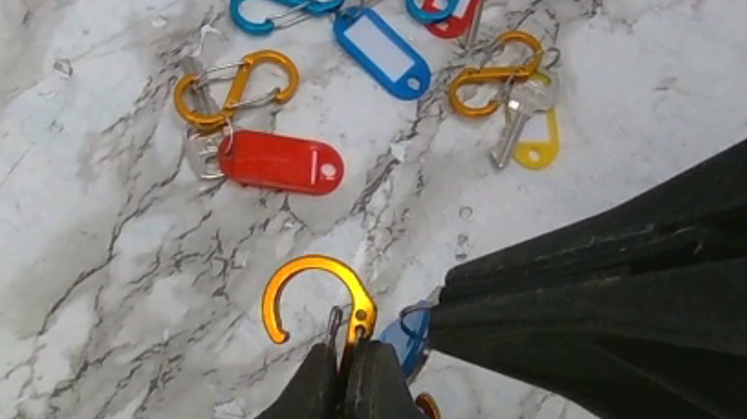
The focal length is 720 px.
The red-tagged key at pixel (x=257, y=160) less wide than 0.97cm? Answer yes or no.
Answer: No.
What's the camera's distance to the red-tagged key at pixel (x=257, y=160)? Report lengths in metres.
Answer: 0.275m.
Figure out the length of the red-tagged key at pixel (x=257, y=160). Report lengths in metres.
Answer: 0.049m.
